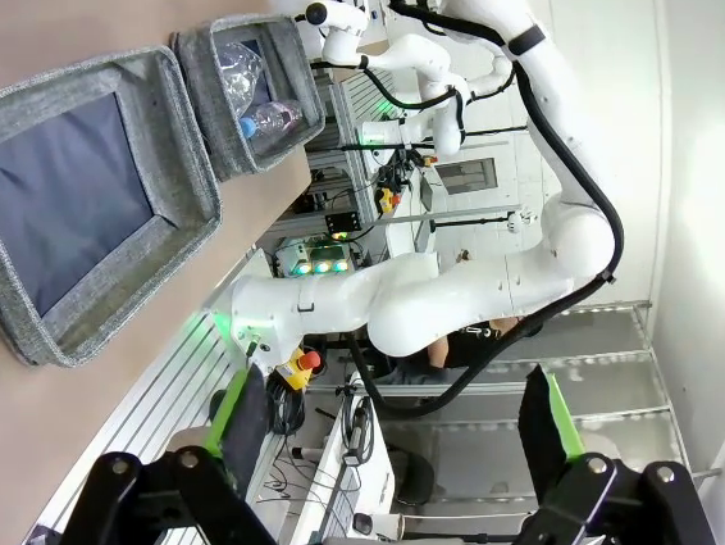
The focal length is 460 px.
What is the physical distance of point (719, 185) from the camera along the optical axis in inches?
83.66

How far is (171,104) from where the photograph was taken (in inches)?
18.39

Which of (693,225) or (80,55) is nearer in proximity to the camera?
(80,55)

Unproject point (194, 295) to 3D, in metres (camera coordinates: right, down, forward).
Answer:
(-0.222, 0.031, 0.587)

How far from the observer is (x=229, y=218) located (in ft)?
2.216

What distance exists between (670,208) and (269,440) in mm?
3284

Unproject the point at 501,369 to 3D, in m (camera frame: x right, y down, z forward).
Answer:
(1.079, 0.760, 3.467)

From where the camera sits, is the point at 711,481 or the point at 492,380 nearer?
the point at 711,481

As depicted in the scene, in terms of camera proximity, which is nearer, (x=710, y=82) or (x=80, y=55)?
(x=80, y=55)

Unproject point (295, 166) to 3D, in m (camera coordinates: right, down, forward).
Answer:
(-0.134, -0.210, 0.902)

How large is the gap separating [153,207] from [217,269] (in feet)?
0.508

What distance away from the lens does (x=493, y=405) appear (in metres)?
3.219

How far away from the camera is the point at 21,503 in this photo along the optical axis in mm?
297

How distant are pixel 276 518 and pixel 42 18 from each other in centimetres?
99.7

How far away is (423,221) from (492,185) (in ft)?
2.058

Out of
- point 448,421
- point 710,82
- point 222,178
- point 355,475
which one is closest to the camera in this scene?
point 222,178

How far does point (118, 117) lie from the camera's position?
44.9 centimetres

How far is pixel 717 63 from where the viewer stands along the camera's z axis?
1.860 metres

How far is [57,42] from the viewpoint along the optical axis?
36.0cm

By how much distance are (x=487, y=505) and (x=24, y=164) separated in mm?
2968

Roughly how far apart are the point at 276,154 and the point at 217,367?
41.7 cm

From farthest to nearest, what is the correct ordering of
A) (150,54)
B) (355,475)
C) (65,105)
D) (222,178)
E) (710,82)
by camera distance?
(710,82), (355,475), (222,178), (150,54), (65,105)

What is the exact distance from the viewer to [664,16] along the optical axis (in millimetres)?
2397
